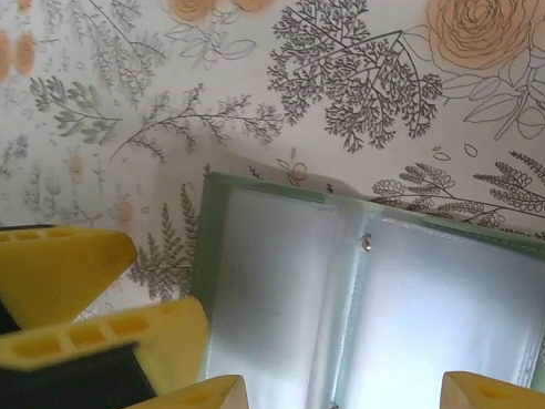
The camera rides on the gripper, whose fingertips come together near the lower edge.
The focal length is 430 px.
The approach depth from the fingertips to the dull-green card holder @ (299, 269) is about 9.2 centimetres.
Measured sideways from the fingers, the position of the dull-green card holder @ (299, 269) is 1.7 centimetres to the left.
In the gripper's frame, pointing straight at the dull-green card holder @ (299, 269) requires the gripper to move down.
